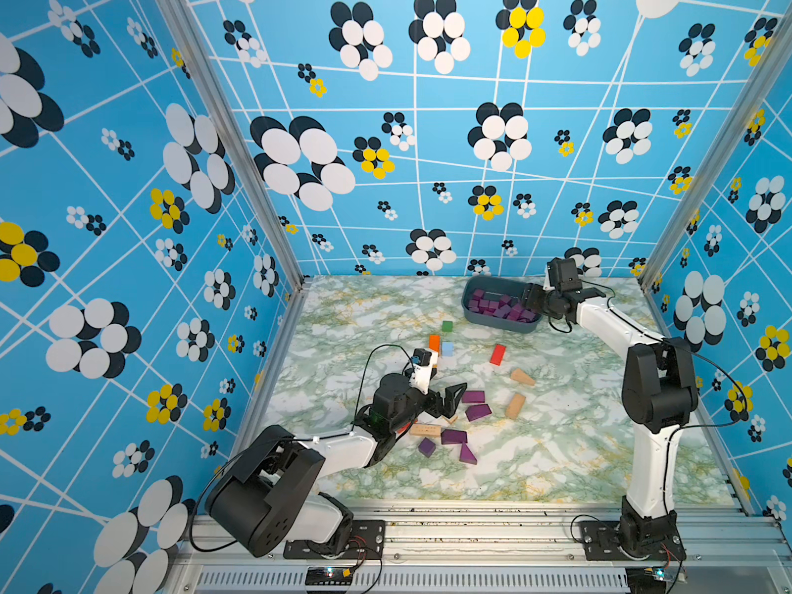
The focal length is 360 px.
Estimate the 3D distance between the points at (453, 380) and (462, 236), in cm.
45.6
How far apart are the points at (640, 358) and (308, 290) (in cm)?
101.5
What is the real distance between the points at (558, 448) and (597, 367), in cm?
27.2
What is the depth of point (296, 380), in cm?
99.9
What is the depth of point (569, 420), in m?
0.921
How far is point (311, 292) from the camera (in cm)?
120.4
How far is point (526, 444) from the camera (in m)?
0.884
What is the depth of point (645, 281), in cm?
123.7
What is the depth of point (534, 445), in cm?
88.3
